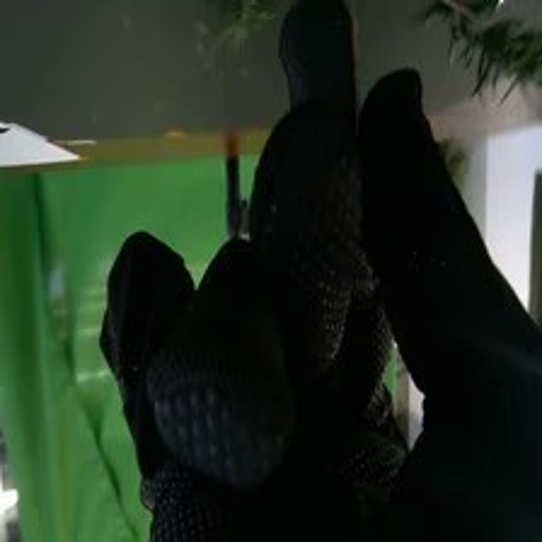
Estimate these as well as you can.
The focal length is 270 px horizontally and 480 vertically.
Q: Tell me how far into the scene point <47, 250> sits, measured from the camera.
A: About 110.1 centimetres from the camera.
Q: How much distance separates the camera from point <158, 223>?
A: 118.9 centimetres.
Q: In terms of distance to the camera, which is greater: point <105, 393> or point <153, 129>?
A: Probably point <105, 393>.
